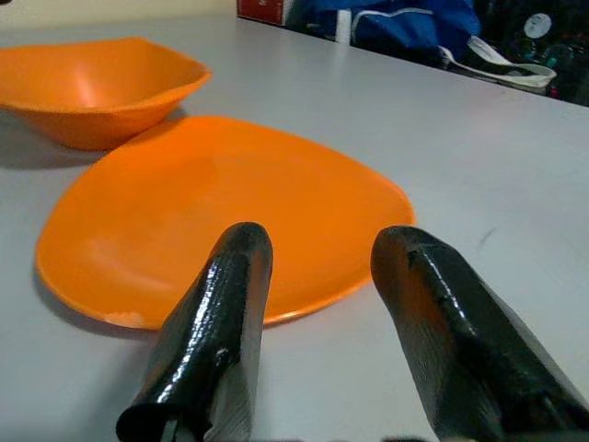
Which of the spot at pixel (169, 240) or the spot at pixel (51, 331) is the shorter distance from the camera? the spot at pixel (51, 331)
The spot at pixel (43, 237) — depth? Don't use digits. eight inches
Order the spot at pixel (297, 398) and the spot at pixel (318, 310) by distance to the camera: which is closest? the spot at pixel (297, 398)
What is the depth value of the spot at pixel (150, 156)? Don't use digits. eleven inches
Compute the depth of the spot at pixel (63, 275) in camera coordinates. Don't use digits. seven inches
The spot at pixel (43, 237) and the spot at pixel (150, 156): distance? Don't use digits. four inches
Tell me how far it is between the spot at pixel (51, 331) and the spot at pixel (169, 240). Don't use digits. three inches
